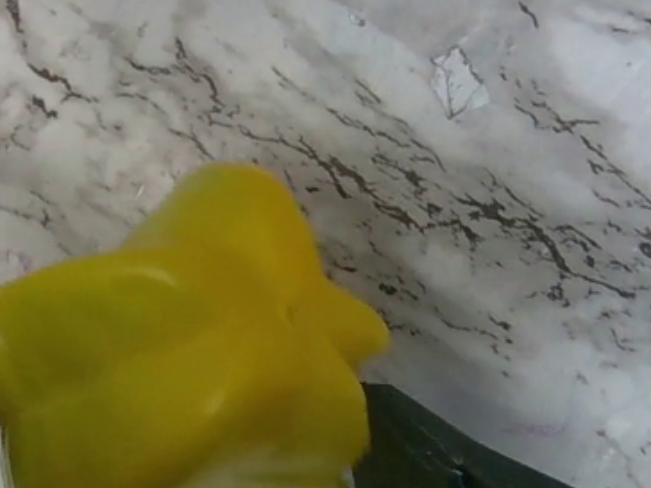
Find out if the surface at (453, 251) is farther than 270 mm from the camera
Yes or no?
no
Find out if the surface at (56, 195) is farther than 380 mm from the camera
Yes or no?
no
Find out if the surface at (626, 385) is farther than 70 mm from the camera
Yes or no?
yes
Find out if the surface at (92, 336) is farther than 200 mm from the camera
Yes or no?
no
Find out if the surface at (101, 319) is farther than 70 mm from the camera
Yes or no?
yes
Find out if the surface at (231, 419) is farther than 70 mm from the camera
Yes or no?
yes
